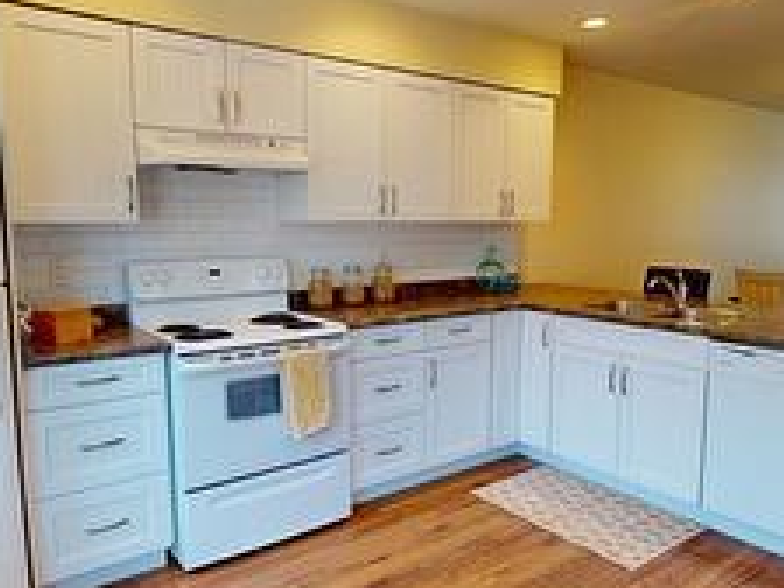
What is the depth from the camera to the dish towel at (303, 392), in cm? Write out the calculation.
Edge pixels: (305, 348), (308, 436)
True span across the line of sight ≈ 36.8 cm
Span in the image = √((308 - 305)² + (436 - 348)²) = 88 px
Focal length ≈ 680 px
Distance from the camera = focal length × true span / span in the image = 680 × 36.8 / 88 = 284.4 cm
